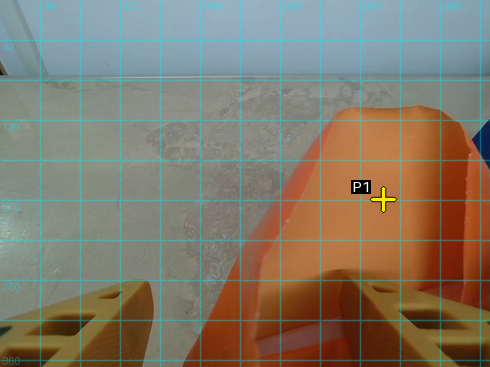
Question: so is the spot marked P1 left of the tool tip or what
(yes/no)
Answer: No.

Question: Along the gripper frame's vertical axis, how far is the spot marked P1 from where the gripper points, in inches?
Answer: 1 up

